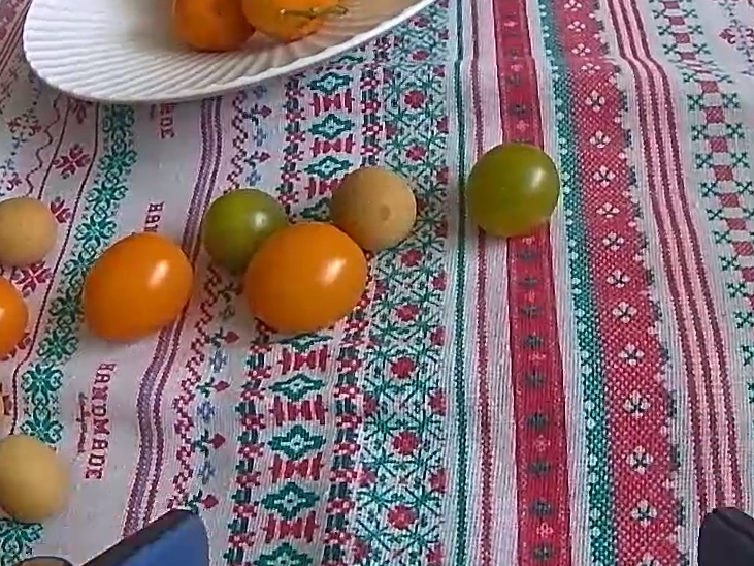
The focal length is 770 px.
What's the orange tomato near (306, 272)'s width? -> 3.4 cm
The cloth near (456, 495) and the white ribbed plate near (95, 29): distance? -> 25.9 cm
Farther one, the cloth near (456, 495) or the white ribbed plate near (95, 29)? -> The white ribbed plate
